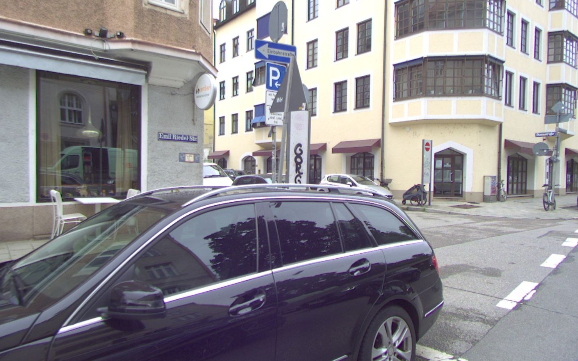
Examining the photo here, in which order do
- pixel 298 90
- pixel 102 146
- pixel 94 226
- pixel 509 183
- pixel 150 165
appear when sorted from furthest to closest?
pixel 509 183, pixel 102 146, pixel 150 165, pixel 298 90, pixel 94 226

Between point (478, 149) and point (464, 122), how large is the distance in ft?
4.82

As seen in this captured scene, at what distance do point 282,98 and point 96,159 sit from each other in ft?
32.0

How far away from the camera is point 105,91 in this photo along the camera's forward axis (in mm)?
10144

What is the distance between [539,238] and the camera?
385 inches

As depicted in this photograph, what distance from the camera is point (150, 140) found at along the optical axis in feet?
27.7

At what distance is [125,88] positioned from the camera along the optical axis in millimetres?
8685

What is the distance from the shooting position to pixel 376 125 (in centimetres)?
2248

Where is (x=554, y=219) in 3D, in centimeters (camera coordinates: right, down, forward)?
(922, 132, 1416)

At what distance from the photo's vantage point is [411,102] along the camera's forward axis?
2036 cm

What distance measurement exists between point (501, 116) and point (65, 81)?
1982 cm

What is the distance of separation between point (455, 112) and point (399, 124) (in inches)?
111

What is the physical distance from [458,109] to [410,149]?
115 inches

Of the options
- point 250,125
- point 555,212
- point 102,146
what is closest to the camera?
point 102,146

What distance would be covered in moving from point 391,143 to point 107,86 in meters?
15.9

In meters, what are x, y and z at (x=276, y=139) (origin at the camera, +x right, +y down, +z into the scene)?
(-0.20, -0.59, 5.89)

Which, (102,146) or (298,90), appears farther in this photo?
(102,146)

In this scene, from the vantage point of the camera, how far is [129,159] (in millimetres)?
8721

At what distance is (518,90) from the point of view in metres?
22.7

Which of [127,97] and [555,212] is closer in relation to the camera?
[127,97]

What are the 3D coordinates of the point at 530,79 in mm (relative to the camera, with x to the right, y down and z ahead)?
(14085, -5709, 23767)

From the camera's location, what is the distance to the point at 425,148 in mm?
17657
